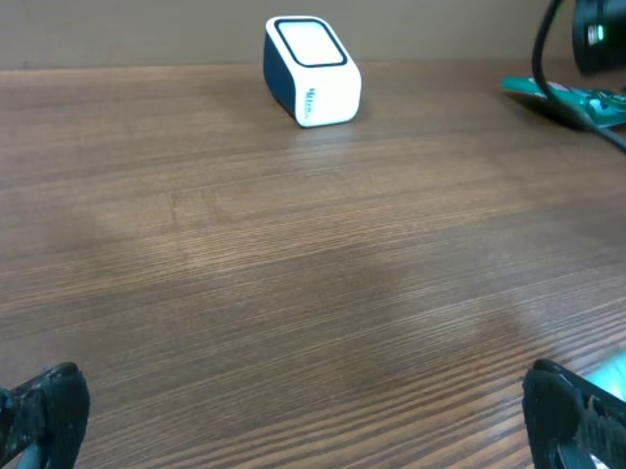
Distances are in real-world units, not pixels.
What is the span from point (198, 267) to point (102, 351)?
0.290 ft

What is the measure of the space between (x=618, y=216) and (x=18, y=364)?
1.821 feet

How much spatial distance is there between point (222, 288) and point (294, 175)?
0.526ft

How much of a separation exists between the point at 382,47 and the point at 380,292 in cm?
51.1

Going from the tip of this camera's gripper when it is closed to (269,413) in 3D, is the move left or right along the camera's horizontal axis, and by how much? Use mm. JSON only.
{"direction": "left", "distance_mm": 23}

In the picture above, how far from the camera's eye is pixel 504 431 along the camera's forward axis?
0.848 feet

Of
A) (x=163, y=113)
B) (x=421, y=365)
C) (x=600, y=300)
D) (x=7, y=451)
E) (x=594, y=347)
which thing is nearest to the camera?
(x=7, y=451)

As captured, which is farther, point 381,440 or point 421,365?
point 421,365

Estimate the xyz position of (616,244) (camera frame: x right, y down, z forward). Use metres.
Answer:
(0.301, 0.010, 0.420)

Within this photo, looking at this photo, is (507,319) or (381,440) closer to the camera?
(381,440)

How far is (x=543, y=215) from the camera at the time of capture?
17.26 inches

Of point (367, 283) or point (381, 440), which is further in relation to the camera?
point (367, 283)

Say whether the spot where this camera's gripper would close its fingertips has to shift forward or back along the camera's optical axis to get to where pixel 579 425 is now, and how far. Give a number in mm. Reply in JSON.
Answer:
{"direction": "back", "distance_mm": 21}

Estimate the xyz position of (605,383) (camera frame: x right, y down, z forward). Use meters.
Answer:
(0.204, 0.104, 0.294)

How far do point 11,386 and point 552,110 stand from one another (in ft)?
2.424

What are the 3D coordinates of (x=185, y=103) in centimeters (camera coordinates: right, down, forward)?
(-15.2, -15.7, 50.3)

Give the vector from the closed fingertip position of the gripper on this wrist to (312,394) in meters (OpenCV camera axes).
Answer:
(0.002, 0.064, 0.163)

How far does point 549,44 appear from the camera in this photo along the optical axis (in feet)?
2.751

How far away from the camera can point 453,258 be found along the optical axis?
368 millimetres

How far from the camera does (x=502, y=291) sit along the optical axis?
34.9 centimetres

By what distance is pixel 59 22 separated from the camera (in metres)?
0.497

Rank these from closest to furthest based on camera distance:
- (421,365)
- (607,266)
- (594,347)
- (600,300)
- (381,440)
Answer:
(381,440) → (421,365) → (594,347) → (600,300) → (607,266)

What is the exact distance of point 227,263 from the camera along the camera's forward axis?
327mm

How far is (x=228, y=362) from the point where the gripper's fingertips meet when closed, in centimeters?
18.4

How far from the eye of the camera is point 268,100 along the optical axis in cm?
53.7

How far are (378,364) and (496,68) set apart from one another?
671mm

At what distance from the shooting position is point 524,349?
307mm
